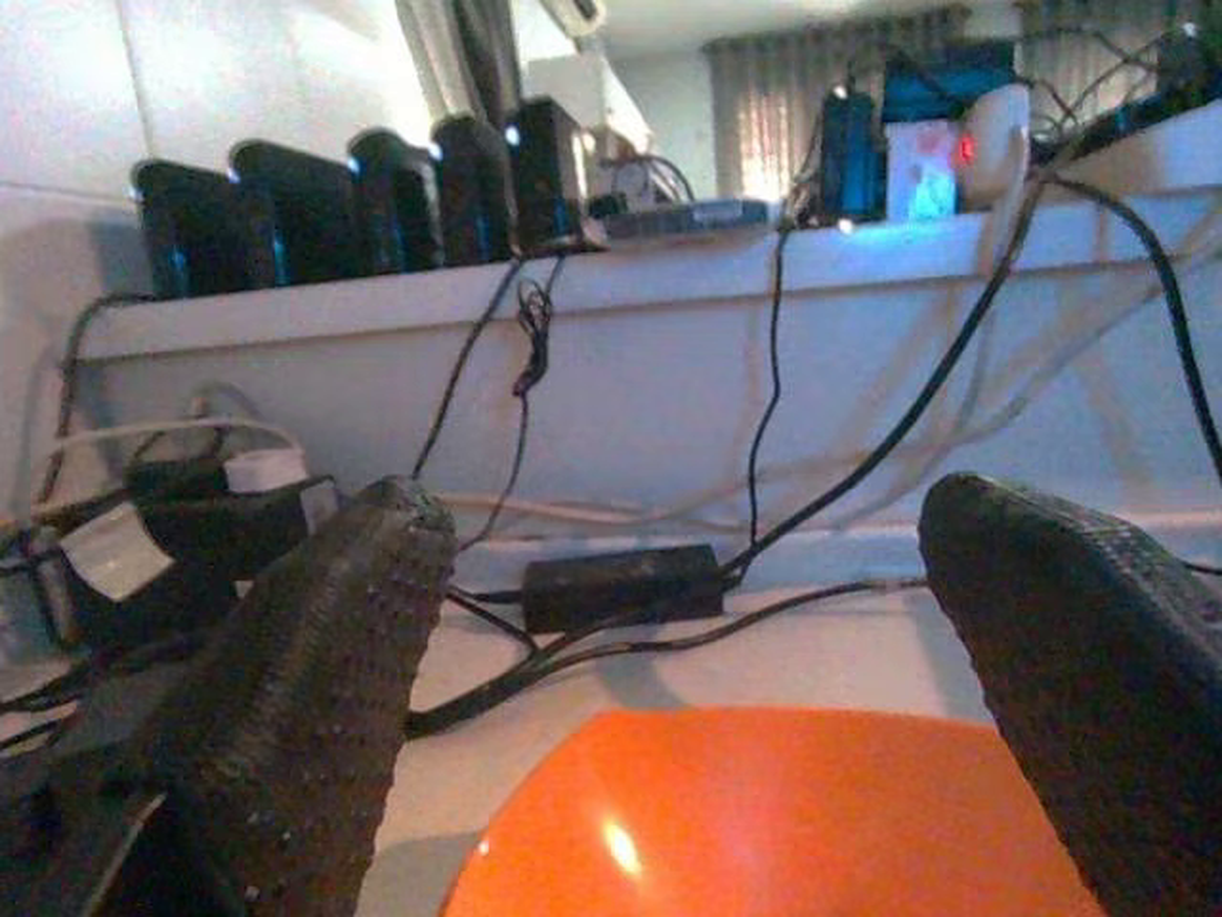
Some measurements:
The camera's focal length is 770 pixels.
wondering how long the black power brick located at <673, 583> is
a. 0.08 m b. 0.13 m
b
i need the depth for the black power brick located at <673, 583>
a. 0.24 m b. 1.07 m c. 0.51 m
c
